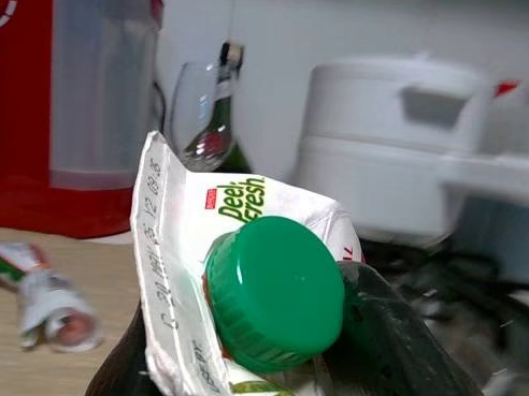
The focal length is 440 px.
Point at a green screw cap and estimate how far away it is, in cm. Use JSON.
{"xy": [273, 292], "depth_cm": 7.3}
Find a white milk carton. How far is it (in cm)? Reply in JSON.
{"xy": [253, 223], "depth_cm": 7.9}
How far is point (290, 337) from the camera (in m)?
0.07
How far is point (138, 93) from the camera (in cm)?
49.1
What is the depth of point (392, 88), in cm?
40.7
